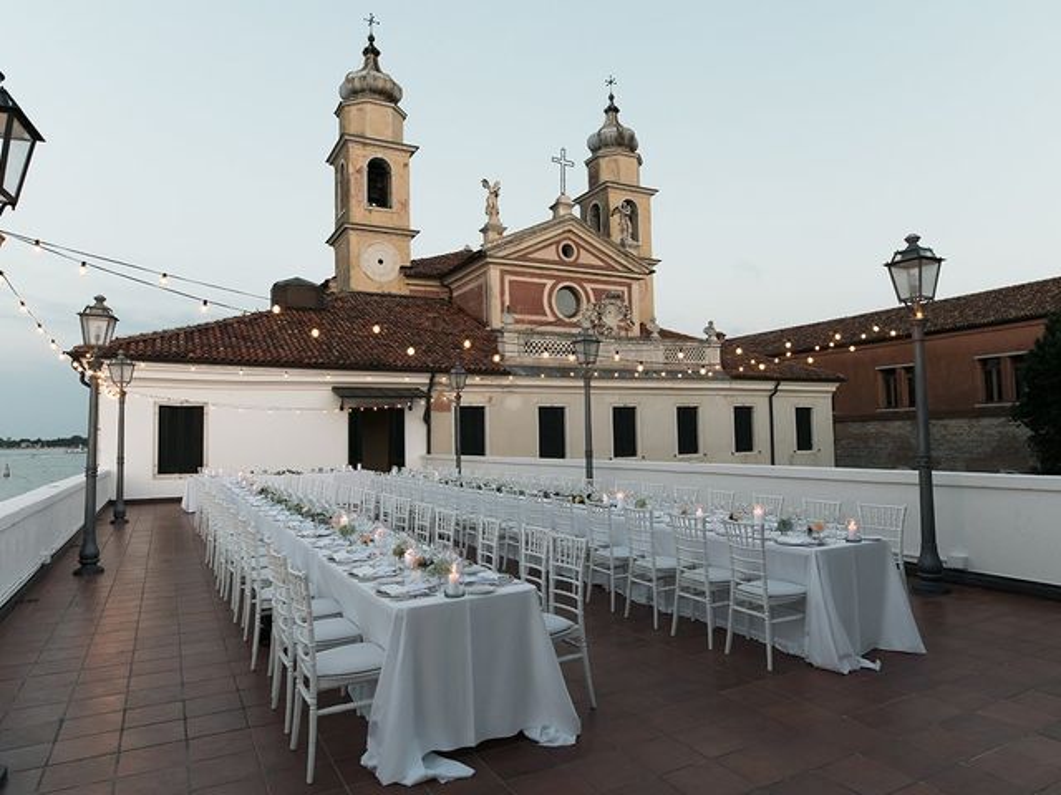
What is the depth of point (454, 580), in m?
3.893
